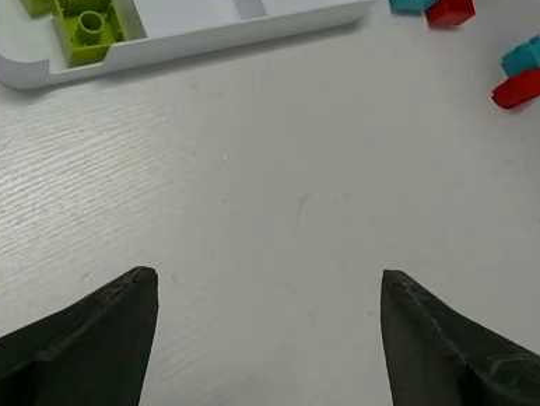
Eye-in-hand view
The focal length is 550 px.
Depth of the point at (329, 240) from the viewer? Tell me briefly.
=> The depth of the point at (329, 240) is 14.6 inches.
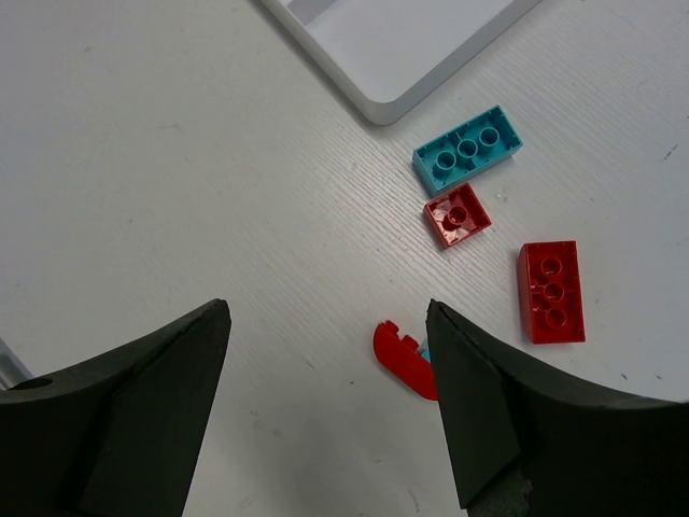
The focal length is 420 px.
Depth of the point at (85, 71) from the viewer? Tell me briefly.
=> The depth of the point at (85, 71) is 13.0 inches.
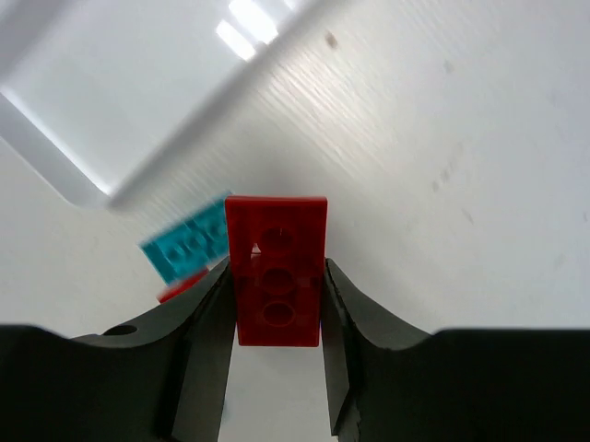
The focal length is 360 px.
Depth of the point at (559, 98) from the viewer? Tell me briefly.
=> The depth of the point at (559, 98) is 8.7 inches.
